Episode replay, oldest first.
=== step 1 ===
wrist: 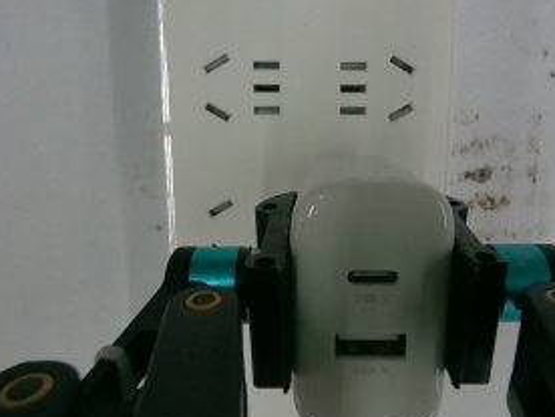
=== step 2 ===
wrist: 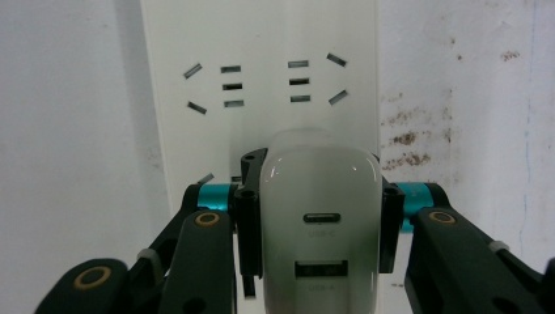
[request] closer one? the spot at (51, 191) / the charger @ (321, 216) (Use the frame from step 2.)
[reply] charger @ (321, 216)
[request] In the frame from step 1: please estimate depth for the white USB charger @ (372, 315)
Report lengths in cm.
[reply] 8.2
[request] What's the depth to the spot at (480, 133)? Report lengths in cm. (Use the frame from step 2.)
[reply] 13.7
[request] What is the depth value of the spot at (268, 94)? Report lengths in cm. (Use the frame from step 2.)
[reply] 10.6
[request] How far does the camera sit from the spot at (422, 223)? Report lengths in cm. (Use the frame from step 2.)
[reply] 7.1
